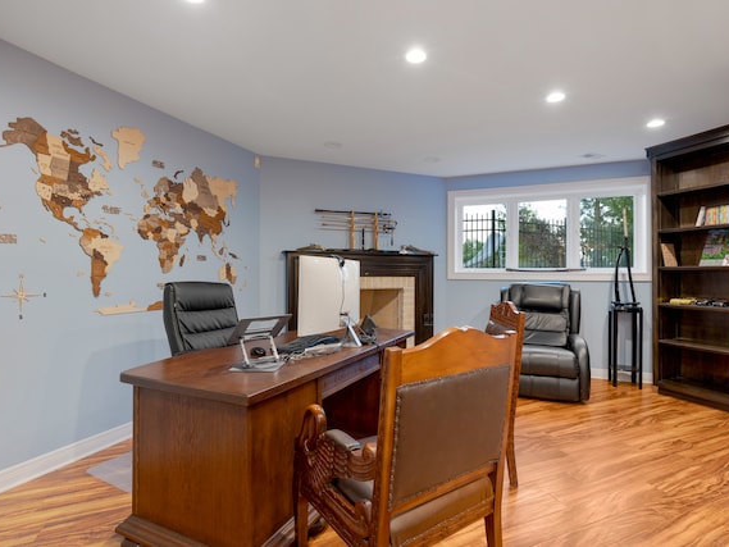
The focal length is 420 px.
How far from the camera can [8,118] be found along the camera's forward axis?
2.31 metres

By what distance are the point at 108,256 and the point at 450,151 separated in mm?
3053

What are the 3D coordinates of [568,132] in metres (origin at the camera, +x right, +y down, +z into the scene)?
(1.74, -1.20, 3.50)

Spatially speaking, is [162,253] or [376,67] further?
[162,253]

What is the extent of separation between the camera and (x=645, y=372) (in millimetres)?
4273

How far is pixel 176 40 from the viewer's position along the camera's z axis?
221 centimetres

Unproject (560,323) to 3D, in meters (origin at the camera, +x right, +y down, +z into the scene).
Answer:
(1.99, 0.50, 4.16)

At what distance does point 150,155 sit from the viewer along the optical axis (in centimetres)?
315

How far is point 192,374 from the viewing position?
5.47 feet

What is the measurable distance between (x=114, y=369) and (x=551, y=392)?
3.49m

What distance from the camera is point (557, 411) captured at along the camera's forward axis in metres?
3.44

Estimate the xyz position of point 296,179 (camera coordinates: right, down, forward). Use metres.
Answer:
(-0.72, -1.00, 4.46)

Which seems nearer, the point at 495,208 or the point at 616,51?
the point at 616,51

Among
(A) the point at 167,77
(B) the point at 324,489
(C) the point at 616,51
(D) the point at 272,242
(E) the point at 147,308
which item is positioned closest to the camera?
(B) the point at 324,489

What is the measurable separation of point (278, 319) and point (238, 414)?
24.5 inches

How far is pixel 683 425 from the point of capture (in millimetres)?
3074

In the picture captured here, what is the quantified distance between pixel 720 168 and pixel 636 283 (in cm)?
128

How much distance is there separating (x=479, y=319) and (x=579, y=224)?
1560mm

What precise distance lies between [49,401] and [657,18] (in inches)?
151

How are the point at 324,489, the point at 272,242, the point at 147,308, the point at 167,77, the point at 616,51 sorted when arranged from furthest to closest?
1. the point at 272,242
2. the point at 147,308
3. the point at 167,77
4. the point at 616,51
5. the point at 324,489

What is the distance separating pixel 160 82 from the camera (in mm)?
2710

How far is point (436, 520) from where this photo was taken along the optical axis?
48.8 inches

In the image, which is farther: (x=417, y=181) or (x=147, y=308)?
(x=417, y=181)
